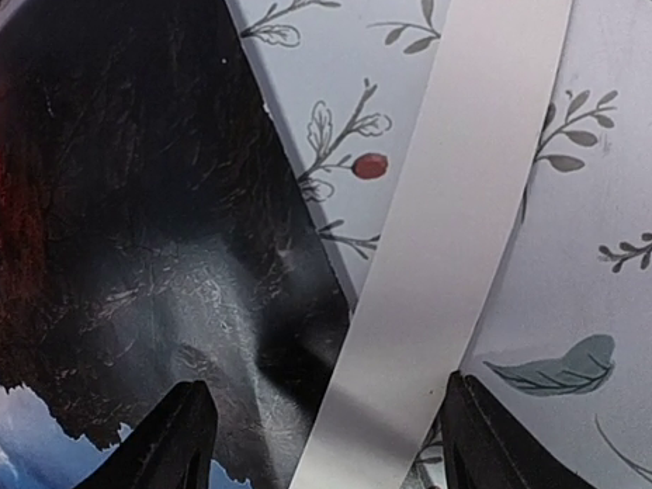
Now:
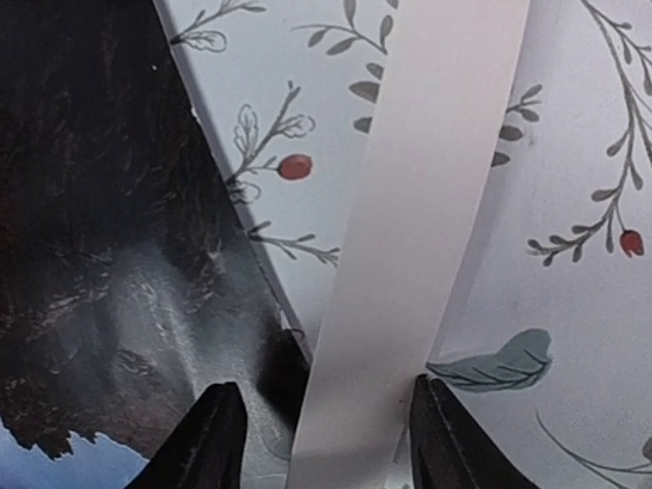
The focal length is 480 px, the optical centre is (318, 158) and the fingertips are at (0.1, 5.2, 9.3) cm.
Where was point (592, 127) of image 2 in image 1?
out of view
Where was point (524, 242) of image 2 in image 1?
[595, 248]
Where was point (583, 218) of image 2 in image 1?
out of view
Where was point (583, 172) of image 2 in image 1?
out of view
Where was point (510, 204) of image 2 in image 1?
[583, 209]
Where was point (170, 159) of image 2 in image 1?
[240, 155]
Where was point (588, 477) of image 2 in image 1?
[639, 482]
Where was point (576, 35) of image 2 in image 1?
[651, 42]
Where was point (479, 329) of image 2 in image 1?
[548, 333]
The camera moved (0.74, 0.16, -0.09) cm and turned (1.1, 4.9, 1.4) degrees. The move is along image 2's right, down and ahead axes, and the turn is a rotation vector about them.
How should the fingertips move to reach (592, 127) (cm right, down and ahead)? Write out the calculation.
In image 1: out of view, so can't triangulate
Estimated depth ≈ 8.8 cm
Right of the camera ≈ 5.6 cm
Down from the camera ≈ -0.7 cm
Offset = (right, down, depth) - fingertips = (5.6, -0.7, 8.8) - (0.1, 5.2, 9.3) = (5.5, -5.9, -0.5) cm
If I closed now, would that point be between the fingertips? no
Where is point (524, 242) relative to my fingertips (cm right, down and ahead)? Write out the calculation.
In image 1: (595, 248)
Lens distortion: too large to triangulate
Estimated depth ≈ 9.1 cm
Right of the camera ≈ 4.2 cm
Down from the camera ≈ 1.7 cm
Offset = (right, down, depth) - fingertips = (4.2, 1.7, 9.1) - (0.1, 5.2, 9.3) = (4.1, -3.5, -0.2) cm
If I closed now, would that point be between the fingertips? no
